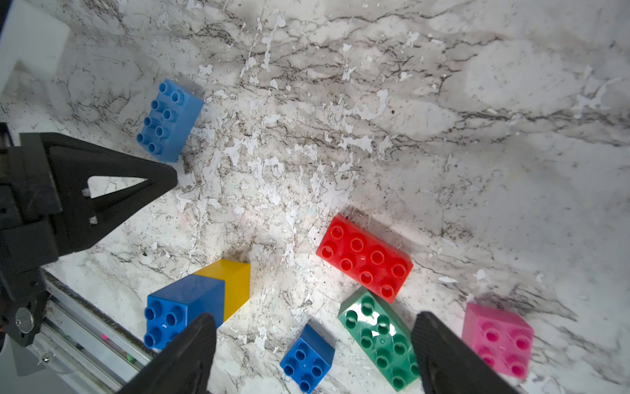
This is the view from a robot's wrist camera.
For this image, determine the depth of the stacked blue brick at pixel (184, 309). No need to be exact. 15 centimetres.
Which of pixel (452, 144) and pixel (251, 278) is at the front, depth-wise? Pixel (452, 144).
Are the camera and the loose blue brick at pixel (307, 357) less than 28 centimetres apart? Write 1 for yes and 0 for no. 1
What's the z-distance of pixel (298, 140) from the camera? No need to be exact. 20 centimetres.
